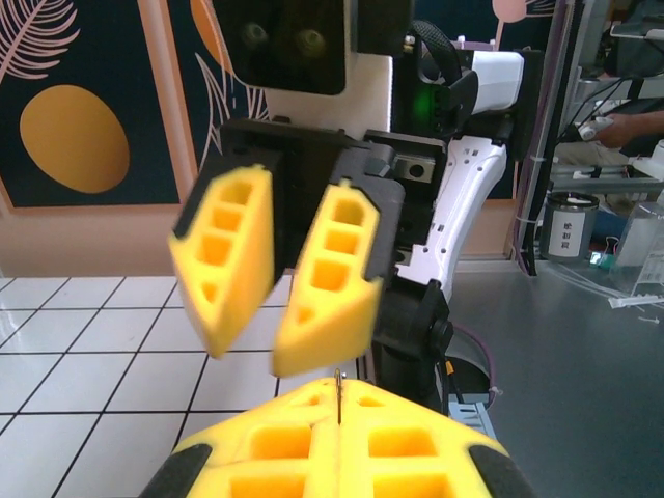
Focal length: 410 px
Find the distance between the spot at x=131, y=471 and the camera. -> Around 407 mm
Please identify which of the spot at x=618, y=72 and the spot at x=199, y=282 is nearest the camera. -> The spot at x=199, y=282
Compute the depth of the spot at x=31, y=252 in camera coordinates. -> Around 778 mm
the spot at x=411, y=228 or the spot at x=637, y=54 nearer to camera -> The spot at x=411, y=228
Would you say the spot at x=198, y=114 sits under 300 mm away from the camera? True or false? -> False
